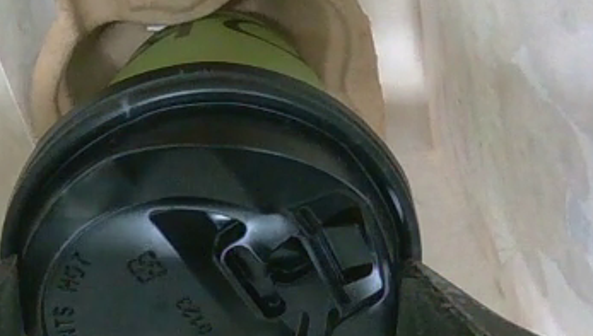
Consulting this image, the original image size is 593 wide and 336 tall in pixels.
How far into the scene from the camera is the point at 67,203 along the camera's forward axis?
13.5 cm

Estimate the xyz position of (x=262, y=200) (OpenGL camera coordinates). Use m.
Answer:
(-0.007, -0.006, -0.138)

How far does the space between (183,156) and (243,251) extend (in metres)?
0.022

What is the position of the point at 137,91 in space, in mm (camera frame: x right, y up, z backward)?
(-31, 15, -141)

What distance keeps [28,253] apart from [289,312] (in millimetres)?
52

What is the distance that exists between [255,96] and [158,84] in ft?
0.062

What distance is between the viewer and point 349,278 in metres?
0.144

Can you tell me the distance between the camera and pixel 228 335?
0.485ft

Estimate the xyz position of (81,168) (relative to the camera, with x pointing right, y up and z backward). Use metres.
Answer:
(-0.040, 0.000, -0.135)

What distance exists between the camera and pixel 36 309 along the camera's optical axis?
0.140 metres

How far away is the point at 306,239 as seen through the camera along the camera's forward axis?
0.141 meters

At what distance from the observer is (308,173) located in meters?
0.137

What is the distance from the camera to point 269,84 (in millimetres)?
144

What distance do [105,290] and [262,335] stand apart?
0.033 meters

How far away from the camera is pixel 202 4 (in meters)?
0.227

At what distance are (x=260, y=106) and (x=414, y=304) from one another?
0.047 meters

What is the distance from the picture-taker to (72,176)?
5.32 inches
